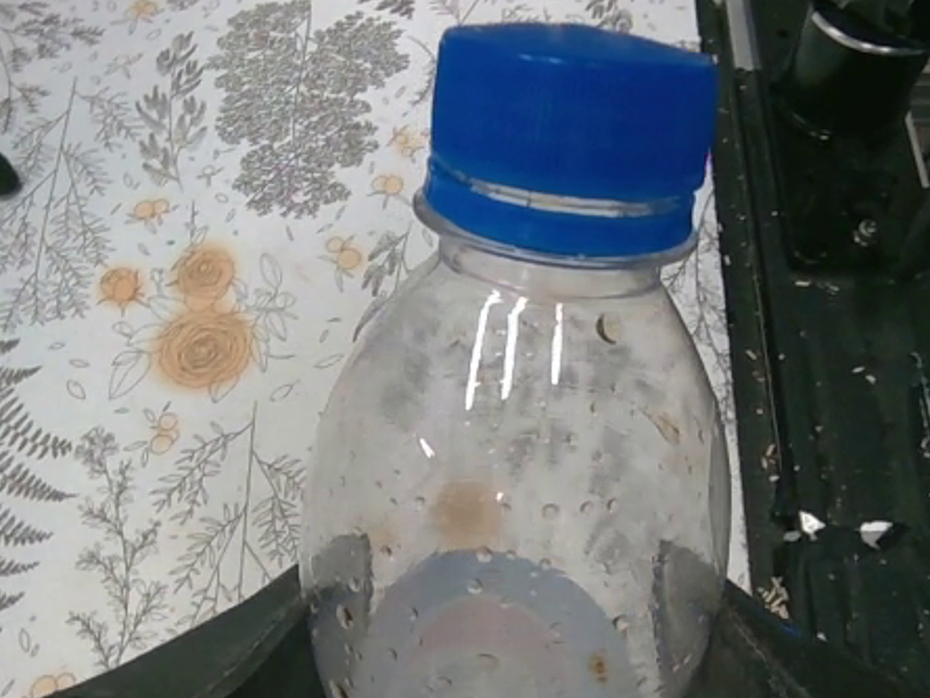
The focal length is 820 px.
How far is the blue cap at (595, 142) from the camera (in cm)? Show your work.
Real span ≈ 2.8 cm
Endpoints: (432, 125), (706, 155)
Span in pixels = √((706 − 432)² + (155 − 125)²) = 276 px
Depth = focal length × real span / span in pixels = 820 × 2.8 / 276 = 8.3 cm
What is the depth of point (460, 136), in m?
0.081
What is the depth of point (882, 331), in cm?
37.2
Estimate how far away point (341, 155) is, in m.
0.410
